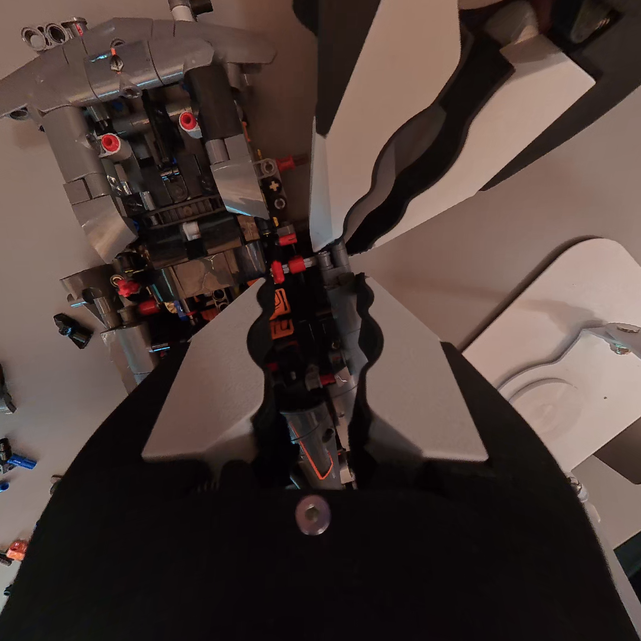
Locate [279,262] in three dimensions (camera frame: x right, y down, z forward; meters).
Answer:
(-0.019, -0.027, 0.135)

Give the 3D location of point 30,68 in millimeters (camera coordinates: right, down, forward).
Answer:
(-108, -94, 105)

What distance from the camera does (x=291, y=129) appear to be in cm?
14.9

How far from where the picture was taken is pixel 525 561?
47 millimetres

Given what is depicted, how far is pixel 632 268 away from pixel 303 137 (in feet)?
0.736

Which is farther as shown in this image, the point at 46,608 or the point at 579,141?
the point at 579,141

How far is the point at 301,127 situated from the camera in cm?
14.9

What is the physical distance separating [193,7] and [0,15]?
0.288 ft

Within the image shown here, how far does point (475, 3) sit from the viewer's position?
0.441ft

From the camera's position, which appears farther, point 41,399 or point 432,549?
point 41,399

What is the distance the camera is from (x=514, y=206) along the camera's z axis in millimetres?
176

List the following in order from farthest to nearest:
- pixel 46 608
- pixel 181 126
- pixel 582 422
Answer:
pixel 582 422, pixel 181 126, pixel 46 608

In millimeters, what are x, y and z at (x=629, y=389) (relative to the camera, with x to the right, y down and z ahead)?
(238, 51, 238)

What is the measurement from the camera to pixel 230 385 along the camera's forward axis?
0.256 ft

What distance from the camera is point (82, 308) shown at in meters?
0.176

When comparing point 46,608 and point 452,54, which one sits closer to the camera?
point 46,608

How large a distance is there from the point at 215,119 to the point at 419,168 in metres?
0.079

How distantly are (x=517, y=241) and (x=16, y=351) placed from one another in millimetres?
317

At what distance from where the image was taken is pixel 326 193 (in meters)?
0.107

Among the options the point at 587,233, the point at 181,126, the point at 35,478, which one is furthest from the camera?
the point at 35,478

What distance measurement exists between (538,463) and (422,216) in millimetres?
92

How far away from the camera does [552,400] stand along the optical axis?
225 millimetres

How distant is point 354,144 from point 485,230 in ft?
0.417
